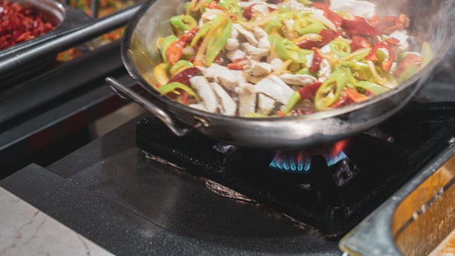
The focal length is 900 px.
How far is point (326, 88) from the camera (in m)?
0.812
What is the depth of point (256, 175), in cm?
82.6
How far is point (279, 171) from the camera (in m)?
0.837
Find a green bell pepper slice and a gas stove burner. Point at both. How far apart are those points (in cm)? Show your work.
Green bell pepper slice: pixel (176, 88), depth: about 84.2 cm
Gas stove burner: pixel (313, 171), depth: about 80.4 cm
Difference across the image: about 14.6 cm
Depth difference = 84.2 - 80.4 = 3.8 cm
Total distance = sqrt(difference across the image^2 + depth difference^2) = sqrt(14.6^2 + 3.8^2) = 15.1 cm
